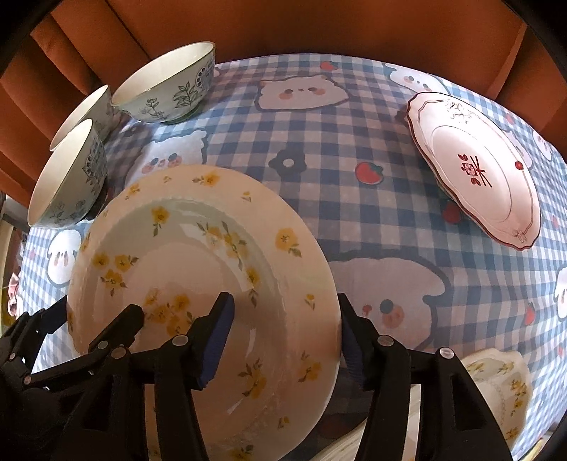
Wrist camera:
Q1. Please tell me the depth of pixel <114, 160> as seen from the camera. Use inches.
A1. 8.0 inches

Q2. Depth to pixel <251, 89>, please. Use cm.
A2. 21.1 centimeters

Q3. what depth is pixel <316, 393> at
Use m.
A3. 0.081 meters

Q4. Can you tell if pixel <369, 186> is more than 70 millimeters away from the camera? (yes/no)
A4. yes

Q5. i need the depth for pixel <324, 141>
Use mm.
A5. 171 millimeters

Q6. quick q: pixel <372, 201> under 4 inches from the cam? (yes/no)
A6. no

